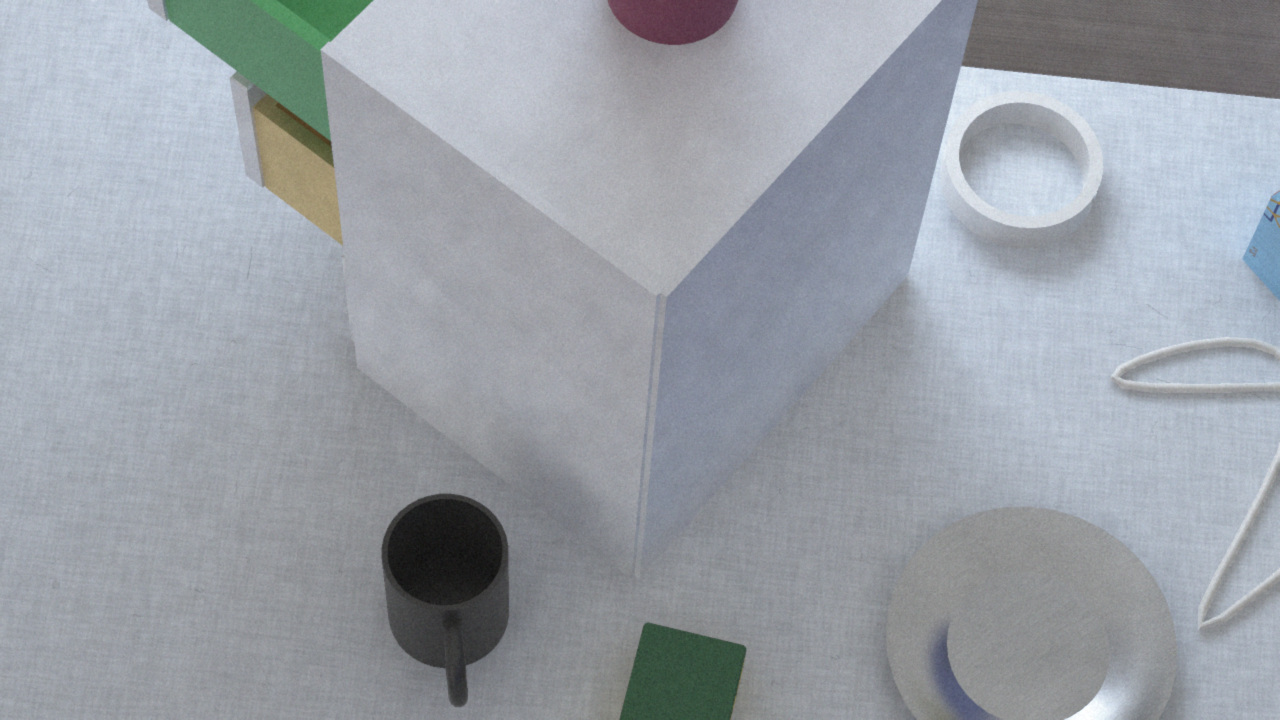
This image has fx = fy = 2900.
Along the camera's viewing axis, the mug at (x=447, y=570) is 1.57 m out.
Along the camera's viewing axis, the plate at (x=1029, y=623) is 1.57 m out.
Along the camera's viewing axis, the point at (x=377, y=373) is 1.61 m out.
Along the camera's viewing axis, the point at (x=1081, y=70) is 2.32 m out.
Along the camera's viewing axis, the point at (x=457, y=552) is 1.56 m out.
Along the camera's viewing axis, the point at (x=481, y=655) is 1.55 m out.
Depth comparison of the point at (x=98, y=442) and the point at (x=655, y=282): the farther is the point at (x=98, y=442).
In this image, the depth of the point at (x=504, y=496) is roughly 1.59 m.
